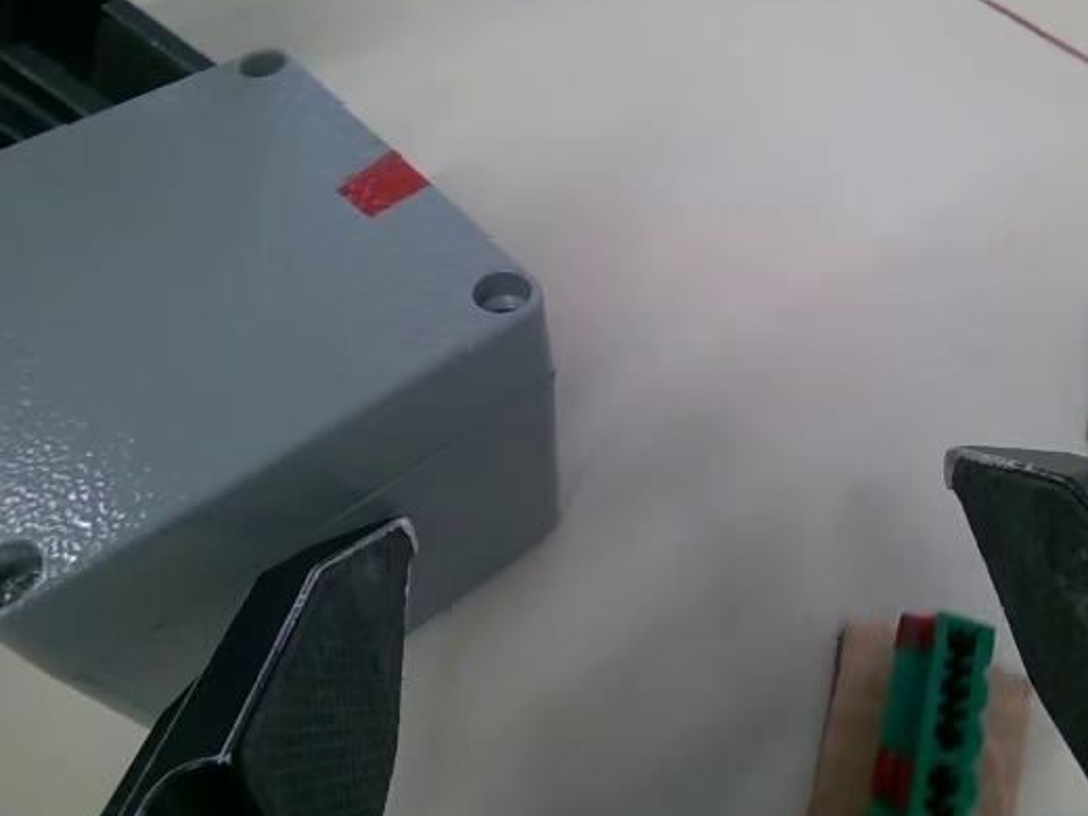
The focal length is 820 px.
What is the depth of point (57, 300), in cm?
9.3
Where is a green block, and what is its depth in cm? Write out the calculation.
Location: (925, 798)
Endpoints: (884, 725), (981, 741)
Size in pixels = sqrt((981 - 884)^2 + (741 - 725)^2) = 98 px
Real size ≈ 1.3 cm
Distance = focal length * real size / size in pixels = 820 * 1.3 / 98 = 10.9 cm
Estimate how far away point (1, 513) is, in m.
0.08
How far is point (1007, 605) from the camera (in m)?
0.09
